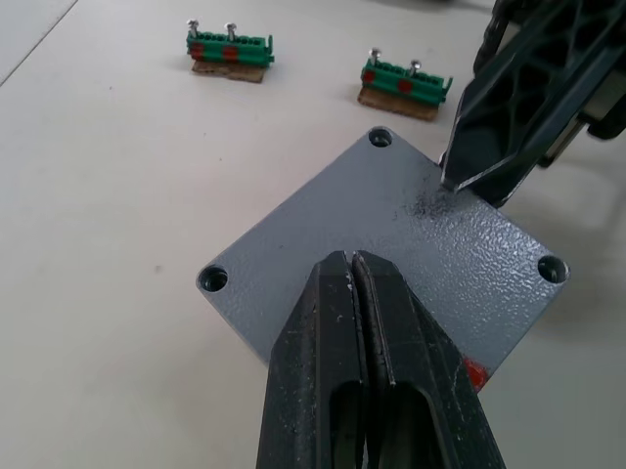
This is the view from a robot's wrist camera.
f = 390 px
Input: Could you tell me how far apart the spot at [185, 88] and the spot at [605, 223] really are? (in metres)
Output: Estimated: 0.237 metres.
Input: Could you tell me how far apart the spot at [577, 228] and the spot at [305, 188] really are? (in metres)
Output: Estimated: 0.149 metres.
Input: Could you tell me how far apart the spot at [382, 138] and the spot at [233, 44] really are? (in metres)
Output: Estimated: 0.129 metres.
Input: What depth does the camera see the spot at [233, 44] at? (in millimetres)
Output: Approximately 211 millimetres.
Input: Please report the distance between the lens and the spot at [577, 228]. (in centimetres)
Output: Close to 18.7 centimetres.
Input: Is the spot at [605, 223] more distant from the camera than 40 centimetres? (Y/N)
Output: N
